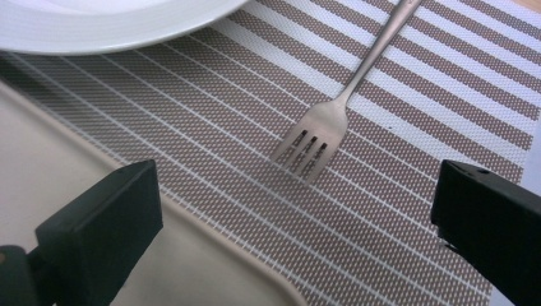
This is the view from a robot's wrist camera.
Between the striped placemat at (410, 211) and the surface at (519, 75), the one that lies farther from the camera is the surface at (519, 75).
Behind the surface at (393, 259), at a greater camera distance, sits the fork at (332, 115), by 0.022 meters.
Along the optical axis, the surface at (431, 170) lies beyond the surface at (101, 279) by 0.080 meters.
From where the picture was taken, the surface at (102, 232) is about 0.061 meters away.
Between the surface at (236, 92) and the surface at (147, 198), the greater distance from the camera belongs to the surface at (236, 92).
